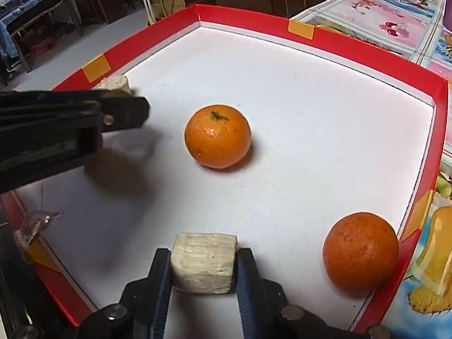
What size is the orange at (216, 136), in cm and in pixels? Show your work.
Real size ≈ 3.4 cm
Opposite edges: (187, 148), (248, 124)
Size in pixels = √((248 - 187)² + (148 - 124)²) = 66 px
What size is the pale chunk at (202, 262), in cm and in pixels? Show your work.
Real size ≈ 2.5 cm
Opposite edges: (171, 262), (233, 263)
Size in pixels = √((233 - 171)² + (263 - 262)²) = 62 px
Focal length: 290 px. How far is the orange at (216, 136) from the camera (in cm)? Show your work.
Distance = focal length · real size / size in pixels = 290 · 3.4 / 66 = 14.9 cm
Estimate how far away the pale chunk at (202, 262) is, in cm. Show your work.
Distance = focal length · real size / size in pixels = 290 · 2.5 / 62 = 11.7 cm
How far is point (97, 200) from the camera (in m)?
0.167
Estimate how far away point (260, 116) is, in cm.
18.6
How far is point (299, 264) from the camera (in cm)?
12.4
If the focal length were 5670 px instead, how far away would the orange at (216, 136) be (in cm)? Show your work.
Distance = focal length · real size / size in pixels = 5670 · 3.4 / 66 = 292.1 cm
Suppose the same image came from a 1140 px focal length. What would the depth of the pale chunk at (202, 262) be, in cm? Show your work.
Distance = focal length · real size / size in pixels = 1140 · 2.5 / 62 = 46.0 cm
